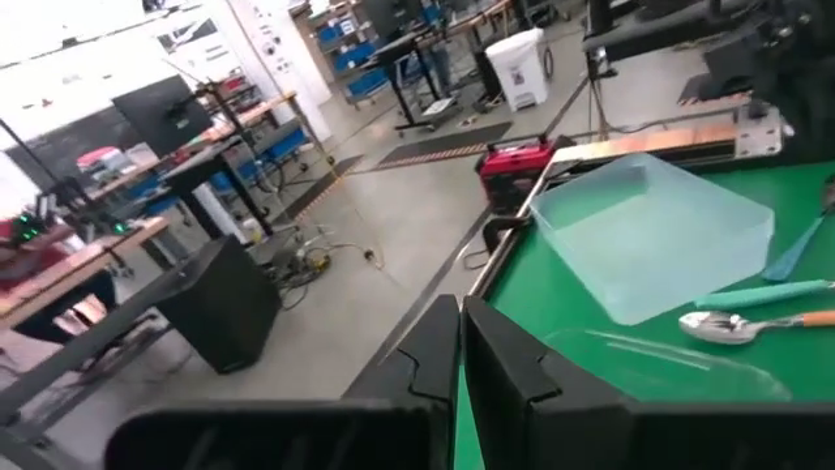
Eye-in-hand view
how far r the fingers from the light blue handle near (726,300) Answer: 43.7 cm
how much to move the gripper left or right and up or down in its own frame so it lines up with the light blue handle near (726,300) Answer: 29.8 cm to the right, then 14.9 cm down
